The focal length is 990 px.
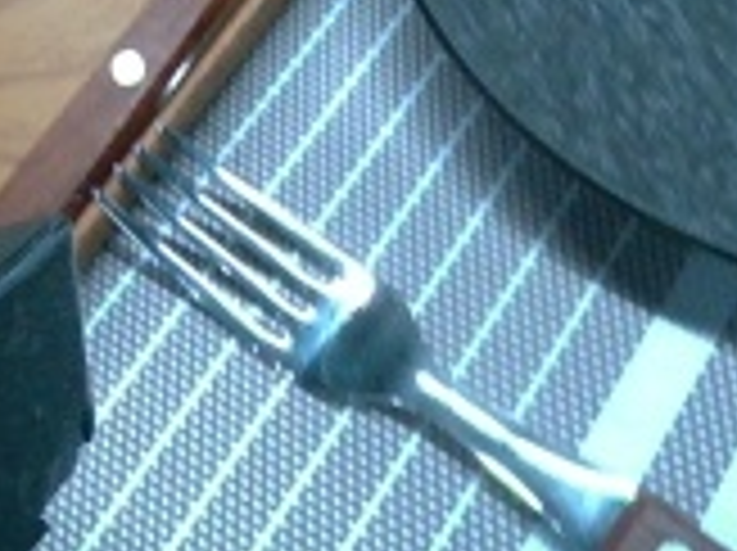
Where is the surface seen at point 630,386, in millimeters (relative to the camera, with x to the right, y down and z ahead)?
(46, 19, 168)

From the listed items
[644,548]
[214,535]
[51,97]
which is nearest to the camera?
[644,548]

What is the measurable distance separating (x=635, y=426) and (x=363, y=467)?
0.05 metres

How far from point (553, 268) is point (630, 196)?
0.03 meters

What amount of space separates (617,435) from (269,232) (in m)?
0.07

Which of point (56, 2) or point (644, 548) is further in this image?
point (56, 2)

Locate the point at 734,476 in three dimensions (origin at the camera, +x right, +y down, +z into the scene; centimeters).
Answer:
(6.1, 3.3, 16.1)

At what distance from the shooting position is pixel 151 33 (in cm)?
19.6

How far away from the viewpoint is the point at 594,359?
0.17 m

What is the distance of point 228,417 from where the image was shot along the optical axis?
0.591 ft

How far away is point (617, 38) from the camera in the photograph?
0.17 m

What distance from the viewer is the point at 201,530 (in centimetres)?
17.5

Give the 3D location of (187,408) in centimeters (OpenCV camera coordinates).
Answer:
(-3.1, 2.3, 18.2)

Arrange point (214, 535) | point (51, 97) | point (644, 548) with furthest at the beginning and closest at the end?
1. point (51, 97)
2. point (214, 535)
3. point (644, 548)

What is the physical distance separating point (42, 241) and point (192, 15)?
121mm

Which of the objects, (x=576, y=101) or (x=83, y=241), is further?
(x=83, y=241)

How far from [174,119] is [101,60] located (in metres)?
0.03

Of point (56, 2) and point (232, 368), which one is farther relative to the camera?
point (56, 2)

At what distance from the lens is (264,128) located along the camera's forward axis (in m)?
0.20

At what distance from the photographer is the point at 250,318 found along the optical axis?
185 millimetres

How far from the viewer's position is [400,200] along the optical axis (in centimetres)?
18.8

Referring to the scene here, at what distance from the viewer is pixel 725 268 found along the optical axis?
17.2 centimetres

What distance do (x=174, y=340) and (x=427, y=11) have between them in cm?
7.6
